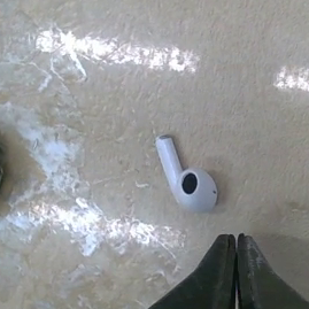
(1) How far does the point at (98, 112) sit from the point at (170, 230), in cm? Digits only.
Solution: 5.2
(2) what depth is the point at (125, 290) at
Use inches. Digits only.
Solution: 7.0
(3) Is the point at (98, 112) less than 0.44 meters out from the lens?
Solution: Yes
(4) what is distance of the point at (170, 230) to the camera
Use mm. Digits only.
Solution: 170
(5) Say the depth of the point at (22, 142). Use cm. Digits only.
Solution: 18.9
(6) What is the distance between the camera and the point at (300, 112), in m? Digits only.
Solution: 0.151
